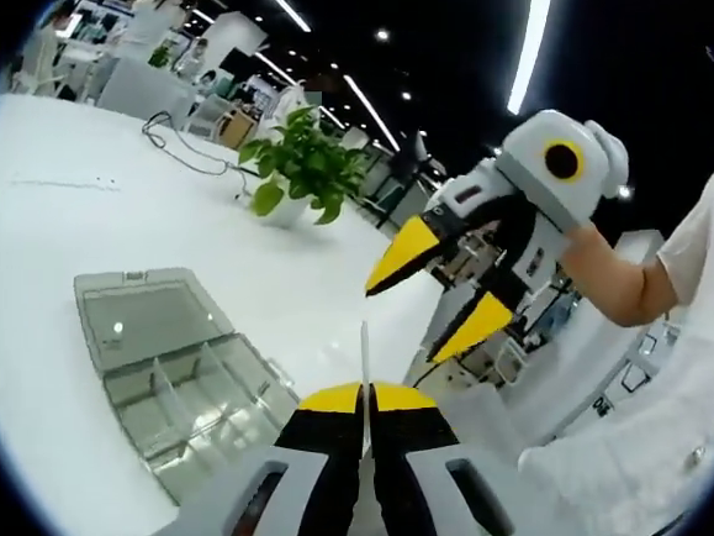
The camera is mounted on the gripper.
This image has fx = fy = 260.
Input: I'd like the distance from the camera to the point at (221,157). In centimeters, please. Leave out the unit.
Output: 86.1
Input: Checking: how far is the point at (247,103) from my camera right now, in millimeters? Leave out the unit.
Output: 3889
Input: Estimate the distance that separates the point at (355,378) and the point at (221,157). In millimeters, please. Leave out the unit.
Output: 941
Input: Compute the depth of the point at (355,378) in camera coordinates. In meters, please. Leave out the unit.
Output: 0.380
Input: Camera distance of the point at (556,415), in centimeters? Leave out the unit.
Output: 120.9
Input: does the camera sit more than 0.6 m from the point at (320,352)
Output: no
